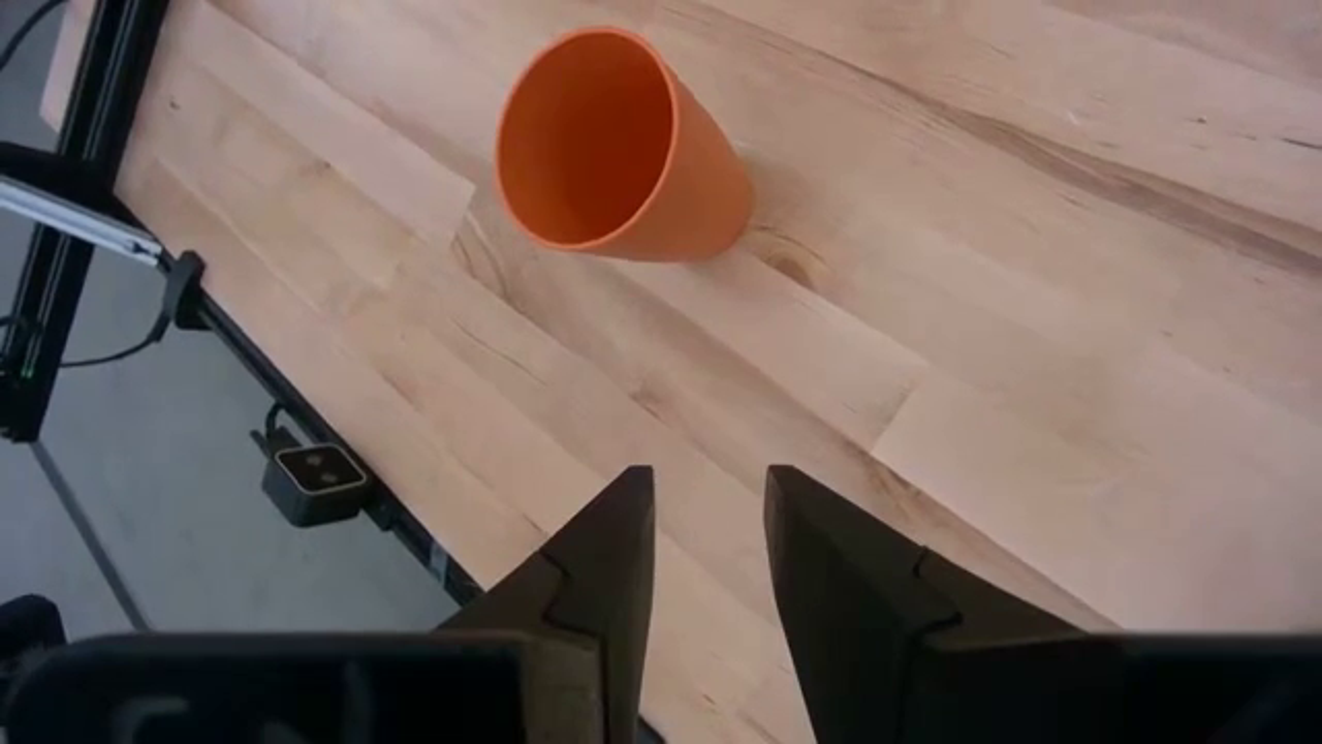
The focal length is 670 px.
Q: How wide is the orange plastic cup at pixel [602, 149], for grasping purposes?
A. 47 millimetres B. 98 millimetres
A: B
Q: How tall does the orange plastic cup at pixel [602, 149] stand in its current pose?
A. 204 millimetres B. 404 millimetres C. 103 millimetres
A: C
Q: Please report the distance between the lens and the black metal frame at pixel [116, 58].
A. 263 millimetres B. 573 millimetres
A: B
